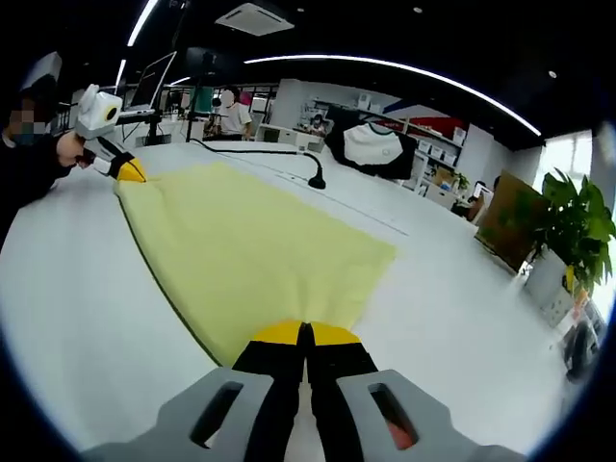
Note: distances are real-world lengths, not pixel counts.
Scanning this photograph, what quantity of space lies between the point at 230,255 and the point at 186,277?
44mm

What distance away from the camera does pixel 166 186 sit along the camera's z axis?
0.237m

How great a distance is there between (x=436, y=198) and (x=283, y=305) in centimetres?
267.9

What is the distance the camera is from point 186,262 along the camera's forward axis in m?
0.136

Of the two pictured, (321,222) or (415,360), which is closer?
(415,360)

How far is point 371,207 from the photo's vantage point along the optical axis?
392 mm

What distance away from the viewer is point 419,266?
0.760 ft

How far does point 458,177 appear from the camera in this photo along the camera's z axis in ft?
6.993

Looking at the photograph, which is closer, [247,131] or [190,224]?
[190,224]

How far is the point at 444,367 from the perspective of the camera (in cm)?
10.2

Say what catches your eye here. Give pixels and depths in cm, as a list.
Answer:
- black-and-white shirt [373, 144]: 91.5 cm

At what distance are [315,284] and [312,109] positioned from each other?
242.52 inches

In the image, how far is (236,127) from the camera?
6.977ft

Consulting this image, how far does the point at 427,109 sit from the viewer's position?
3697 millimetres

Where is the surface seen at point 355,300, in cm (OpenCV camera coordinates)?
(3.9, 5.6, 15.1)

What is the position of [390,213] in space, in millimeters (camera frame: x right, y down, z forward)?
(177, -36, 400)

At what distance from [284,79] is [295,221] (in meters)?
7.035

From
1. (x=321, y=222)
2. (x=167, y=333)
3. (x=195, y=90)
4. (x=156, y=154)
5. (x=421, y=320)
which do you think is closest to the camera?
(x=167, y=333)
